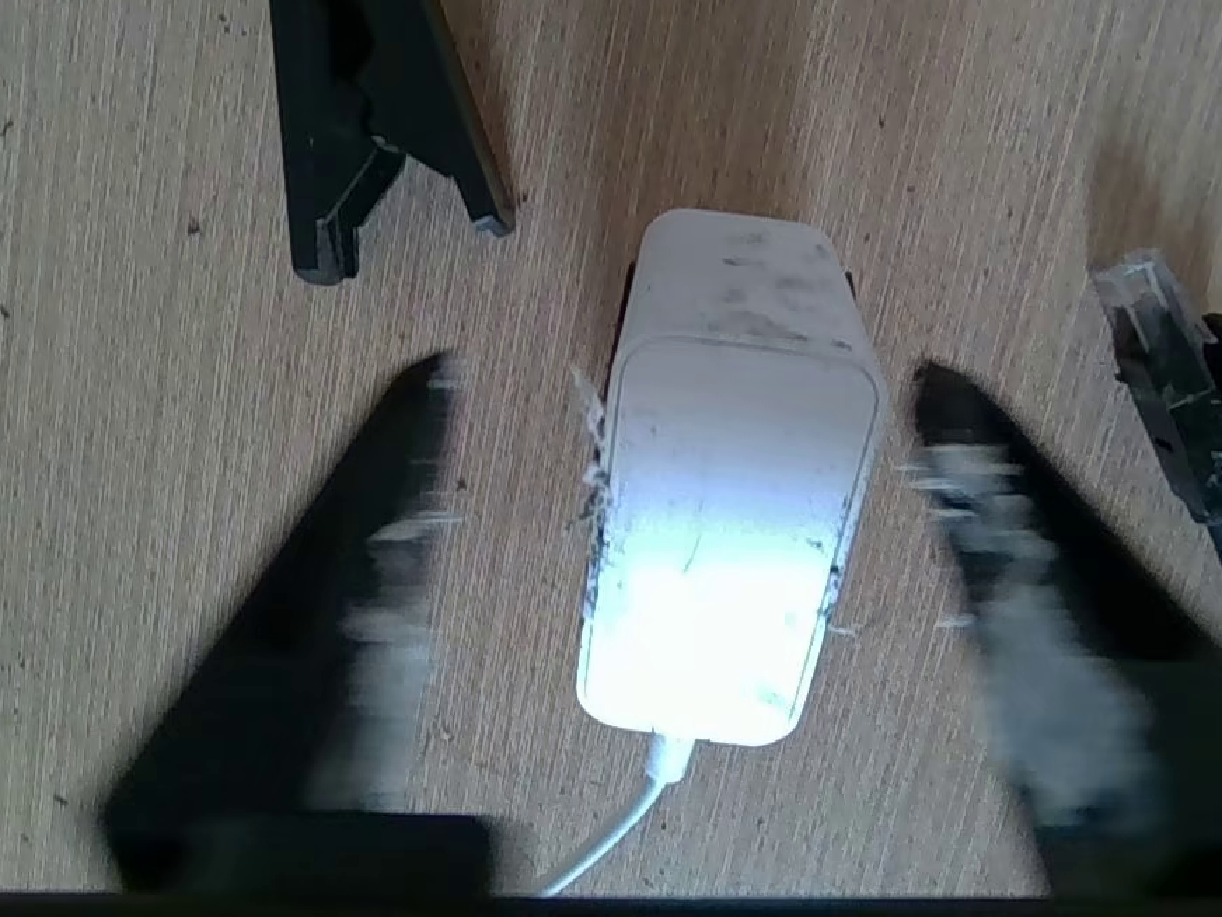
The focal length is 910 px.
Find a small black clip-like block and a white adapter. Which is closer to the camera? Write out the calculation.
Small black clip-like block: pixel (367, 89), depth ≈ 12.6 cm
White adapter: pixel (740, 469), depth ≈ 9.0 cm
Comparison: 9.0 < 12.6
Closer to the camera: white adapter
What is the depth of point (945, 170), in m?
0.143
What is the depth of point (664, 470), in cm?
9.1
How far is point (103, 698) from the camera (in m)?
0.171
